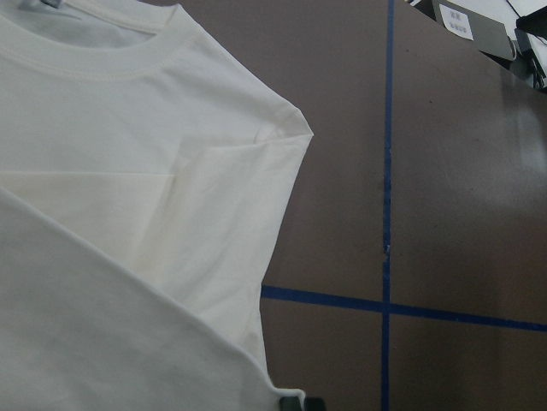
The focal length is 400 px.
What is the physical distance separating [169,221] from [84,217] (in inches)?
2.18

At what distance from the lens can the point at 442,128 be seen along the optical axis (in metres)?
0.511

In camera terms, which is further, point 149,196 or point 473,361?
point 473,361

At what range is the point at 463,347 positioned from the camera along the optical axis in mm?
440

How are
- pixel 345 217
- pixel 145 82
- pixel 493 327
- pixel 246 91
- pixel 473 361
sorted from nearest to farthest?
pixel 145 82
pixel 246 91
pixel 345 217
pixel 473 361
pixel 493 327

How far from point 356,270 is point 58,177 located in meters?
0.264

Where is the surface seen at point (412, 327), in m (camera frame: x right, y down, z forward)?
(0.141, 0.122, 0.405)

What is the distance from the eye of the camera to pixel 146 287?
200mm

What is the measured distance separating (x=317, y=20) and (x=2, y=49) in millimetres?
299

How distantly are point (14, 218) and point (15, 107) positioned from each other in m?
0.105

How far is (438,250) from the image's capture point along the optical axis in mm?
454

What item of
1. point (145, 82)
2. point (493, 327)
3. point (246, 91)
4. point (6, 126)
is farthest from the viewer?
point (493, 327)

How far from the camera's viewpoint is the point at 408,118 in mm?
478

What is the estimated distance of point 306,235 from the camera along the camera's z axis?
360mm

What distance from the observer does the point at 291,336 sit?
0.328 m

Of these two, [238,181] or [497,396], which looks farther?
[497,396]

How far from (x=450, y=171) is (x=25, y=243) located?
0.466m

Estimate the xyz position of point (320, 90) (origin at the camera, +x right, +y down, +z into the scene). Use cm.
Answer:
(4.8, -12.1, 40.9)

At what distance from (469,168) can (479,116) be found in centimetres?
9.6

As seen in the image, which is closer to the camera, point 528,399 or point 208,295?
point 208,295

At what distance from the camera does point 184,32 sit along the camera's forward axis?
13.27 inches

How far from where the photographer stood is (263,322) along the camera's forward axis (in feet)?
1.042

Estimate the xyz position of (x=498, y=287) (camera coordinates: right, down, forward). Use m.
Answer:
(0.284, 0.100, 0.501)
